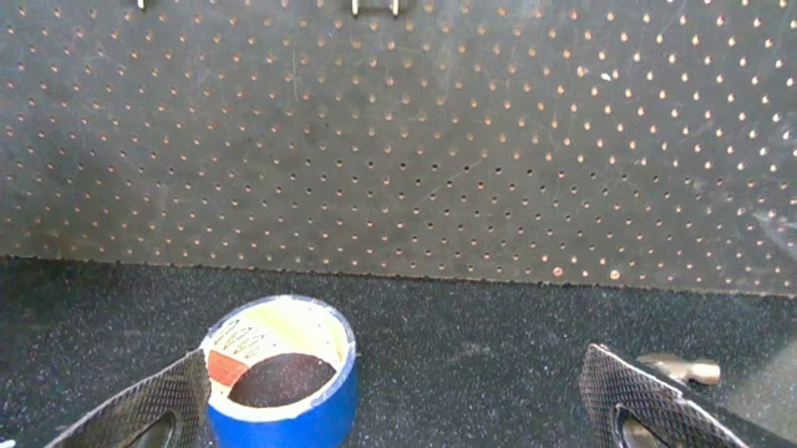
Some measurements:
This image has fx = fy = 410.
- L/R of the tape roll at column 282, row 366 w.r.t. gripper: Left
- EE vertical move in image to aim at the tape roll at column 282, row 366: Down
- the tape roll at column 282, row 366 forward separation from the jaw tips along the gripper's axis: 13 centimeters
